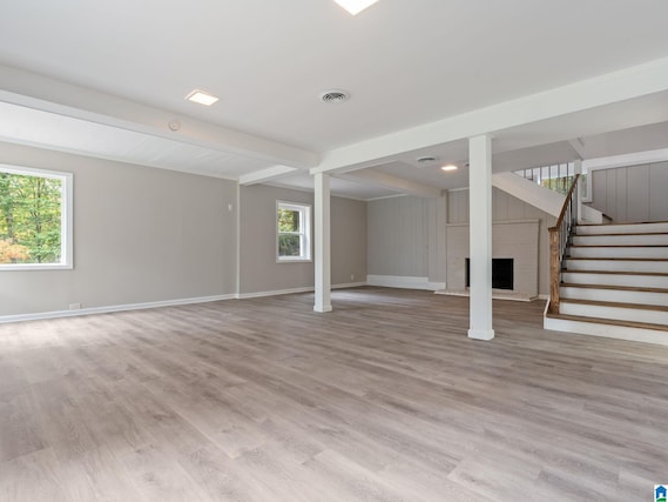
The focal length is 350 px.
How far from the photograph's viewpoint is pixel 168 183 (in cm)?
643

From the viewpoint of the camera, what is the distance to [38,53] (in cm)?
268

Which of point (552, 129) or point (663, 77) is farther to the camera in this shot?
point (552, 129)

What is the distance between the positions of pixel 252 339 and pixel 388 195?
22.4 feet

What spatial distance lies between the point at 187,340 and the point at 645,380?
4150mm

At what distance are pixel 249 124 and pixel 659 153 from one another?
864 cm

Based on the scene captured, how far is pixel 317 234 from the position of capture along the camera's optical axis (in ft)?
19.6

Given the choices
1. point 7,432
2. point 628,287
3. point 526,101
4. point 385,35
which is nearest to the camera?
point 7,432

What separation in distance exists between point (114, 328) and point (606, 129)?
6.26 m

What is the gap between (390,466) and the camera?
5.20 ft

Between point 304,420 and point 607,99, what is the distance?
143 inches

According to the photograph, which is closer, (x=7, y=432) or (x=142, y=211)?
(x=7, y=432)

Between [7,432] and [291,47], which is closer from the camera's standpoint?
[7,432]

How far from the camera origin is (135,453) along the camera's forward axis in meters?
1.67

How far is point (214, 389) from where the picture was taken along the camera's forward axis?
249cm

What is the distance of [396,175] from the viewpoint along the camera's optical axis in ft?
23.8

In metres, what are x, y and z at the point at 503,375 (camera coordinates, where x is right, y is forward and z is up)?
(1.31, 2.77, -0.97)

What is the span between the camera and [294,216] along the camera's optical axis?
8.76m

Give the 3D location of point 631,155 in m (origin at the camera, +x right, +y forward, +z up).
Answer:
(6.49, 7.92, 2.08)

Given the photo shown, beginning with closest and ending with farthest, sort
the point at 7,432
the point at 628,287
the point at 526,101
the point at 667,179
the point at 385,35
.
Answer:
1. the point at 7,432
2. the point at 385,35
3. the point at 526,101
4. the point at 628,287
5. the point at 667,179

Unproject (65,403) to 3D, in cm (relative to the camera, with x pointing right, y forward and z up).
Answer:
(-176, 223, -100)

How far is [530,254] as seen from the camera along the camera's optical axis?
7671 millimetres

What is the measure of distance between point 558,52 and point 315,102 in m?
2.14
